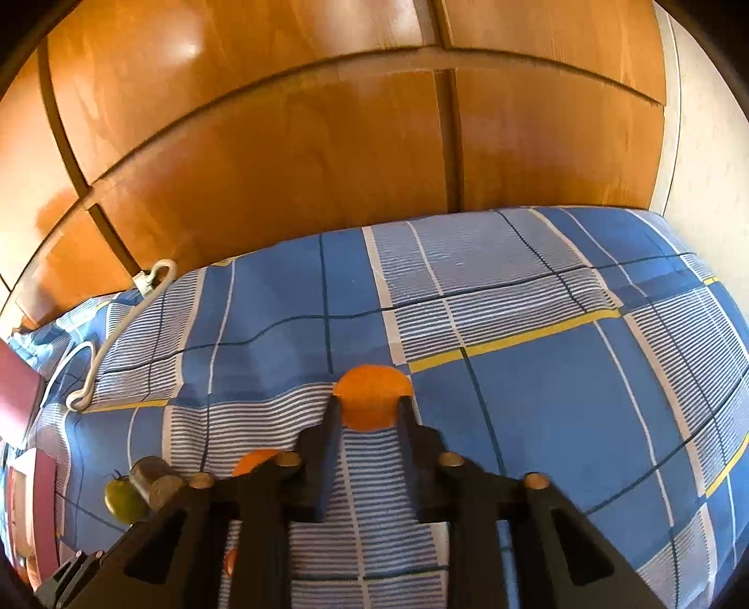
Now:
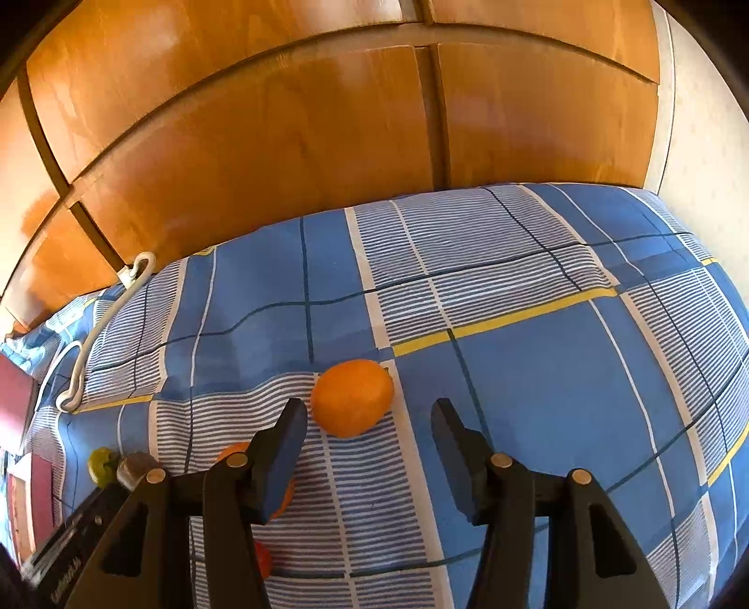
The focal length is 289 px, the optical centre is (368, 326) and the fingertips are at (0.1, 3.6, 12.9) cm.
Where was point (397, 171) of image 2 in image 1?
[413, 192]
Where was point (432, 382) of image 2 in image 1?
[445, 397]
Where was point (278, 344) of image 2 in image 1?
[298, 356]
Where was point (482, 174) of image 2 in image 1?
[494, 196]
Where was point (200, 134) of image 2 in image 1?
[223, 146]
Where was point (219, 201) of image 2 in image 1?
[240, 214]
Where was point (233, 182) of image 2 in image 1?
[254, 196]
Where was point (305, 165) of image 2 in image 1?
[325, 183]
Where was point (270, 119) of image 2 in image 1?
[291, 136]
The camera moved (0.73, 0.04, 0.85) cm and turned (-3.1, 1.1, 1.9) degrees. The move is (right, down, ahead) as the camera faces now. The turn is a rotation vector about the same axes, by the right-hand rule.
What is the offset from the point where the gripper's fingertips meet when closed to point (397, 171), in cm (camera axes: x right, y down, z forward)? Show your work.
In image 1: (413, 192)
Lens distortion: too large to triangulate
Depth by eye ≈ 24.4 cm
Right of the camera ≈ 2.8 cm
Down from the camera ≈ -14.7 cm
Offset = (right, down, depth) - fingertips = (2.8, -14.7, 24.4) - (0.1, 3.6, 12.9) = (2.7, -18.3, 11.5) cm
If I closed now, would that point be between the fingertips? no
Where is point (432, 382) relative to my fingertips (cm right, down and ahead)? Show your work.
In image 1: (445, 397)
Lens distortion: small
Without the rotation = (445, 397) rotated by (3.1, -1.1, -1.9) degrees = (440, 378)
Parallax in x = 440 - 432 = 8 px, too small to triangulate
Depth by eye ≈ 13.9 cm
Right of the camera ≈ 3.2 cm
Down from the camera ≈ 2.8 cm
Offset = (right, down, depth) - fingertips = (3.2, 2.8, 13.9) - (0.1, 3.6, 12.9) = (3.1, -0.8, 1.0) cm
If I closed now, would that point be between the fingertips? maybe
